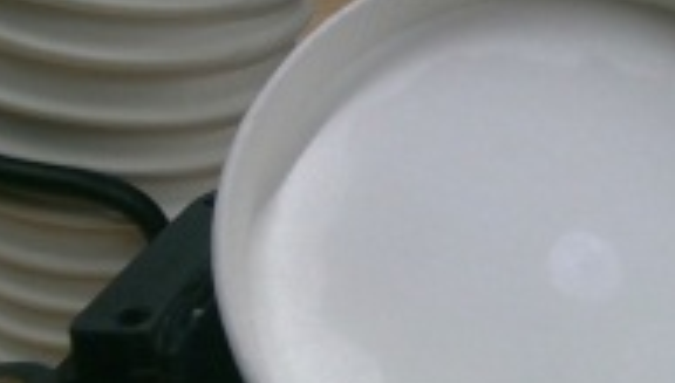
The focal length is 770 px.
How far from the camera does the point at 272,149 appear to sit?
0.256 ft

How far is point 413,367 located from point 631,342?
0.066 ft

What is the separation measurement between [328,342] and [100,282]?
13.1cm

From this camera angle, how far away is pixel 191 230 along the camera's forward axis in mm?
85

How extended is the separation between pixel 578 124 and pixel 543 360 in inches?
1.00

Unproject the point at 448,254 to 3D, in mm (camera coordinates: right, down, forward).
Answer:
(11, 6, 74)

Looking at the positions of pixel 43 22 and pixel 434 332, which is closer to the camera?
pixel 434 332

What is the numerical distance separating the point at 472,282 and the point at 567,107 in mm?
22

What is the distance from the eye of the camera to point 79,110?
0.536ft

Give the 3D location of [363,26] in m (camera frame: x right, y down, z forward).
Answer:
(0.003, -0.017, 0.081)

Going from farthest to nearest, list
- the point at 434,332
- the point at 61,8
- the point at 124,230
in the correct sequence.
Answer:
the point at 124,230 → the point at 61,8 → the point at 434,332

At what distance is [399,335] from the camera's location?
71 millimetres

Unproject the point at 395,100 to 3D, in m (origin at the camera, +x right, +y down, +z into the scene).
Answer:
(0.006, -0.010, 0.082)

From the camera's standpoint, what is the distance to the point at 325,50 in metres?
0.079

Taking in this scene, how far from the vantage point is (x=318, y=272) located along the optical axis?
0.246ft

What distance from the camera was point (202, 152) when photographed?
178mm

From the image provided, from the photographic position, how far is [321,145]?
8.1 centimetres

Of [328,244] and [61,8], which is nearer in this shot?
[328,244]

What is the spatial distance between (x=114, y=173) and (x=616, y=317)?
128 millimetres

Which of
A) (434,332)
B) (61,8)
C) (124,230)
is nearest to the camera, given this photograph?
(434,332)

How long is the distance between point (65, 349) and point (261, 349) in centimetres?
14.5

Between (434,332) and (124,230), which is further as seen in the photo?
(124,230)

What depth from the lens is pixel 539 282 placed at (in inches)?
2.79
